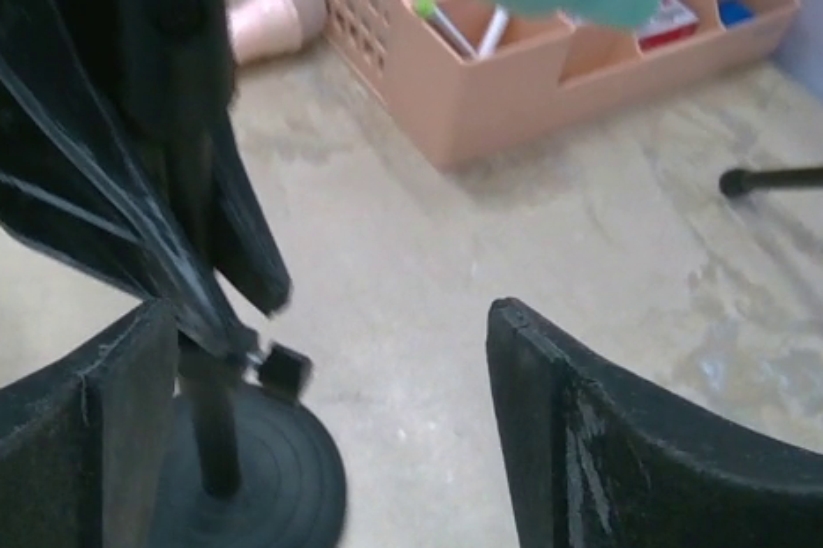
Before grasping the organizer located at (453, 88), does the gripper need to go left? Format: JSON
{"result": false}

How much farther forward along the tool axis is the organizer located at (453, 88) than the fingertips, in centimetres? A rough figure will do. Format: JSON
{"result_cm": 26}

